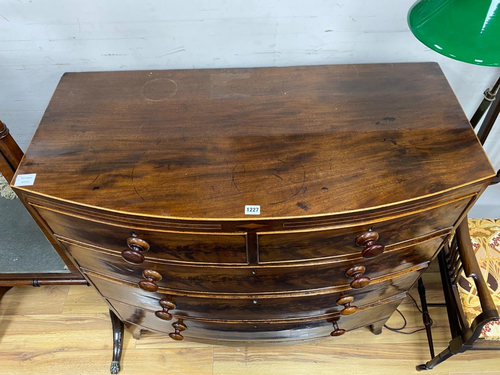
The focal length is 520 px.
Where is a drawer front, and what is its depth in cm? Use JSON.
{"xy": [251, 275], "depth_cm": 132.3}
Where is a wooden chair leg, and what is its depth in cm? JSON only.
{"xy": [426, 316], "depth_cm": 186.8}
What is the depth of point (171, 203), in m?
1.16
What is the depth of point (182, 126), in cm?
130.9
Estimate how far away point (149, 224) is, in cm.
116.4
